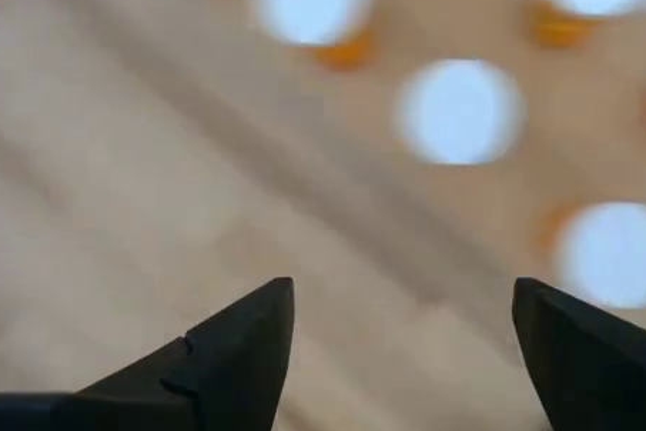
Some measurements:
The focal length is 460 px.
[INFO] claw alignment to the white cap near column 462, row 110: right by 3.0cm, up by 2.9cm
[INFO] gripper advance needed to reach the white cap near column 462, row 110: 10.4cm
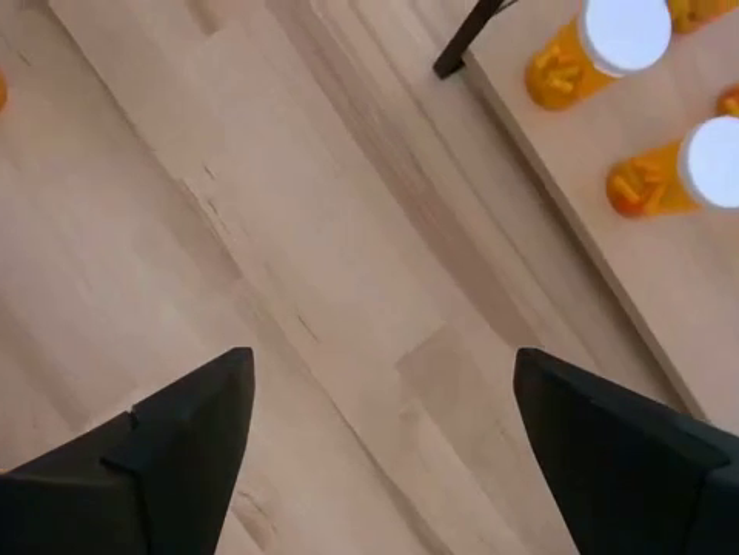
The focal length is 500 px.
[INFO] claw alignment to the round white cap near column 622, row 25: right by 12.2cm, up by 8.8cm
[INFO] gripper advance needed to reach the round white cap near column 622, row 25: 16.9cm
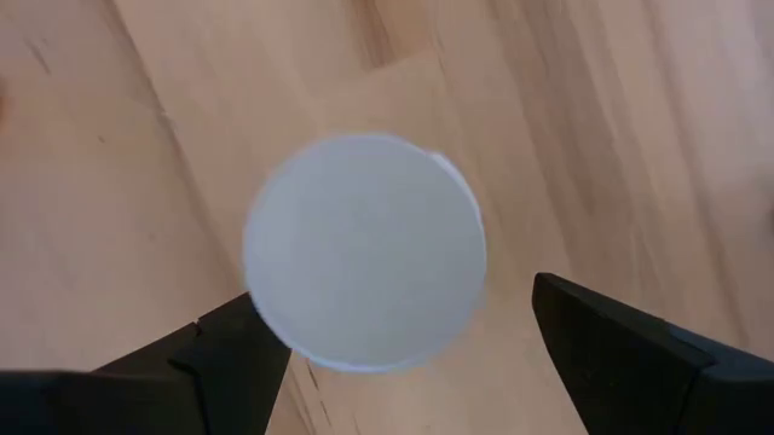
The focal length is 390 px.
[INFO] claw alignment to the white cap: left by 1.4cm, up by 2.7cm
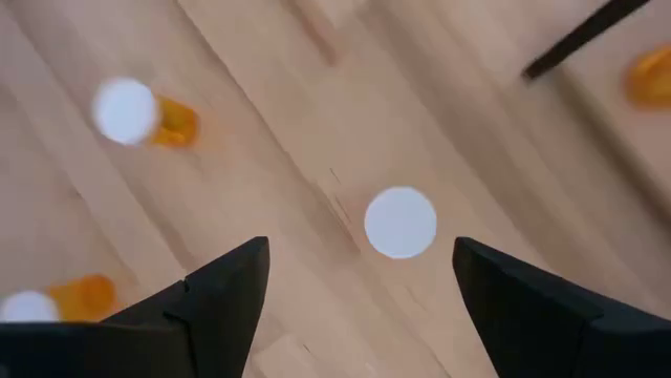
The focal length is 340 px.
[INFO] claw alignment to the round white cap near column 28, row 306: left by 24.1cm, down by 11.4cm
